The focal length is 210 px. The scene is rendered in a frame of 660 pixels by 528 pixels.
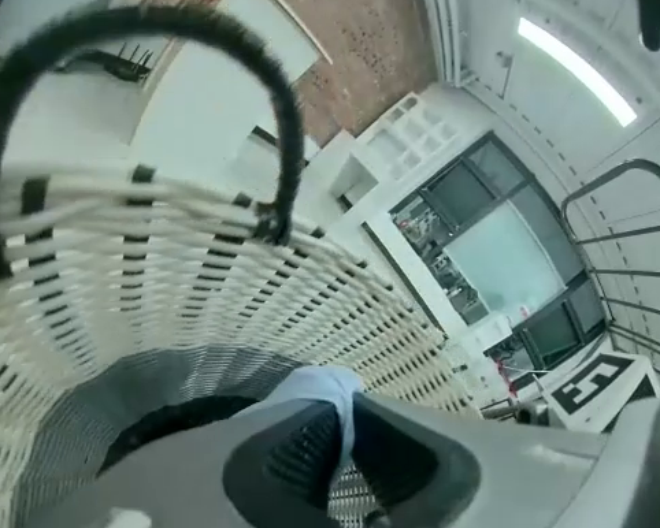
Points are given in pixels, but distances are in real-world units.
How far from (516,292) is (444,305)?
1.19m

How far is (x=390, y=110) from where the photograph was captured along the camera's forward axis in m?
2.62

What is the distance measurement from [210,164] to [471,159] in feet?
11.33

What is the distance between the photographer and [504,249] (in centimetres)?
244.4

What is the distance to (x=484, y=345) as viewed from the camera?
2002 millimetres

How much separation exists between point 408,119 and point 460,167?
41.63 inches

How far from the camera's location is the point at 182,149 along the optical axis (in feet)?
2.40

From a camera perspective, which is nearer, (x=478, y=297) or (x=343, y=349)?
(x=343, y=349)

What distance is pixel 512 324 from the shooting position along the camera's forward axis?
1927mm

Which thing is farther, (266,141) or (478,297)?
(478,297)

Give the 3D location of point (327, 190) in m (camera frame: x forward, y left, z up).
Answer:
(2.881, 0.033, 1.038)

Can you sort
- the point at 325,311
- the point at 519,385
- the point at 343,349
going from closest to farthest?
the point at 325,311
the point at 343,349
the point at 519,385

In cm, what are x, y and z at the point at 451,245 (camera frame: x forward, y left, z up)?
(280.1, -178.8, 31.1)

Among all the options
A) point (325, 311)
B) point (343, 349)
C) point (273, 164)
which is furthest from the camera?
point (273, 164)

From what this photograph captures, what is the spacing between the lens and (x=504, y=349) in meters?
2.34

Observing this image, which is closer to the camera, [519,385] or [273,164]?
[273,164]

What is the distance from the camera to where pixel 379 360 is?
242mm

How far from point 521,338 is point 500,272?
3.462 feet

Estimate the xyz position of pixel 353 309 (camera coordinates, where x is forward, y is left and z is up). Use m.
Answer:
(0.196, -0.023, -0.045)

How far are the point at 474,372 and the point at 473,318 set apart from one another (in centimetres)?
85.4

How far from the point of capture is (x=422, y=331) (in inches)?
8.50

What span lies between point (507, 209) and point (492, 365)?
2.22m

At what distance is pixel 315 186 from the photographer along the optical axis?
2.47 metres
